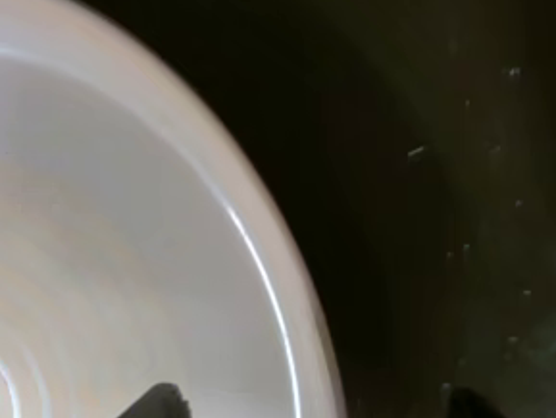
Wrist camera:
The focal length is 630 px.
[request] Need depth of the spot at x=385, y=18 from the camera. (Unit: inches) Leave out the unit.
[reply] 4.7
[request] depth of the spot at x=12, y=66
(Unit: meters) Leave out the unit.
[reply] 0.126
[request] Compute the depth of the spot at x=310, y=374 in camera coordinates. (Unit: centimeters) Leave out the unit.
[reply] 11.7
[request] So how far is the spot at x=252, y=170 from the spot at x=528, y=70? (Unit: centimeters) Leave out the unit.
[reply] 5.5
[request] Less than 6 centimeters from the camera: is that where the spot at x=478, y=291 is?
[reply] No
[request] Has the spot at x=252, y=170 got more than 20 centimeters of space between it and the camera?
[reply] No
